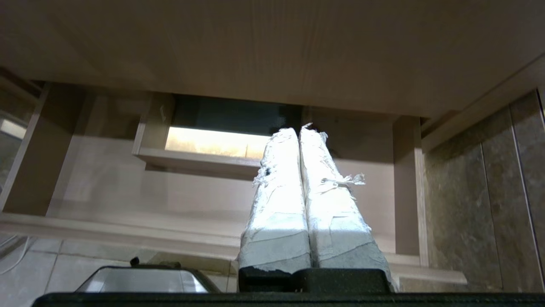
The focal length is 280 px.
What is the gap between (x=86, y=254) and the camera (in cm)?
90.5

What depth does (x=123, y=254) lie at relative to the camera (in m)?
0.91

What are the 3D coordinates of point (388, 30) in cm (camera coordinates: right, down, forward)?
(15.3, -16.7, 36.8)

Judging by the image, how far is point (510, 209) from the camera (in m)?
0.52

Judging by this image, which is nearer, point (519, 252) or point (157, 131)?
point (519, 252)

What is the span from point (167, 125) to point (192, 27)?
43.6cm

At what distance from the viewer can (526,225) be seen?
484mm

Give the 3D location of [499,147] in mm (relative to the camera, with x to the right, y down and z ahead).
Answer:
(451, -15, 548)

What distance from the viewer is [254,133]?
808mm

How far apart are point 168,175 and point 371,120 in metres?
0.59

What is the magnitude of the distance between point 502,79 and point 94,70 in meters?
0.74

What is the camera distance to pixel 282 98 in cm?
58.6

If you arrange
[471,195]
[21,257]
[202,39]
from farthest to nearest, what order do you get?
[21,257] → [471,195] → [202,39]

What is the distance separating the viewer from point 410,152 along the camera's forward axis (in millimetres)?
664

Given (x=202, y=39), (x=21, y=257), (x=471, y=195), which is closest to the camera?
(x=202, y=39)

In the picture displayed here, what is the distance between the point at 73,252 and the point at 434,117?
115.0cm

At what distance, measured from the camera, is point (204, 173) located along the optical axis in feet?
2.42

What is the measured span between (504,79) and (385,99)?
18.5 cm

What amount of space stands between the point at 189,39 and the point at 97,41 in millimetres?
166

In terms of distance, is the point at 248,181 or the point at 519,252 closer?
the point at 519,252

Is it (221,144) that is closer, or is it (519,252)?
(519,252)

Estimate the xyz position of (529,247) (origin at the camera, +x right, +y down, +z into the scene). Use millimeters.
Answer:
(442, 160, 476)

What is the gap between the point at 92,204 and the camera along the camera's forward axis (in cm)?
72.1
